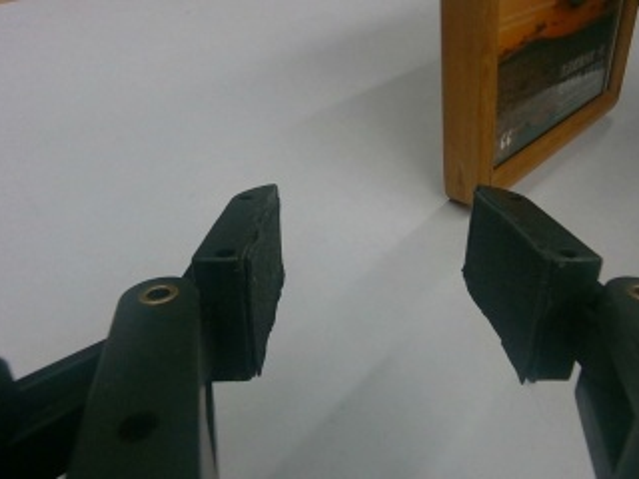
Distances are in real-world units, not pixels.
A straight line from the spot at (224,190) to the spot at (148,456) would be 17 cm long.
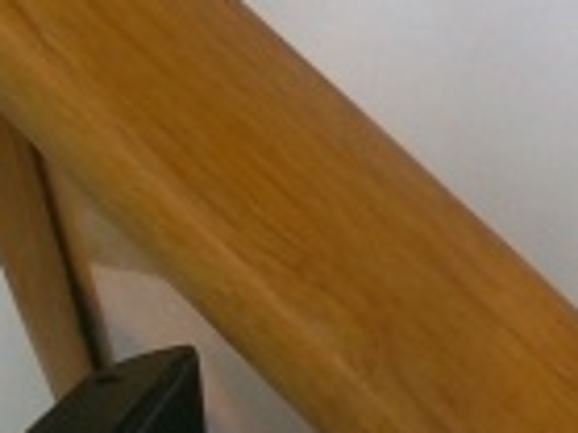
A straight line from the spot at (480,351) to the spot at (89,93) would be 4 cm long.
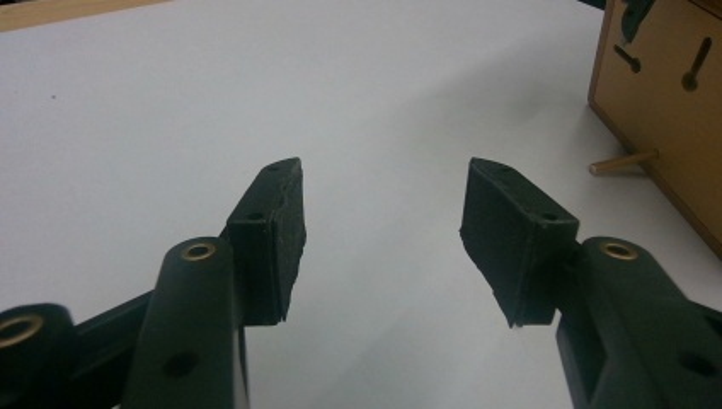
A straight line from the spot at (552,33) to the spot at (29,62) would be 49 cm long.
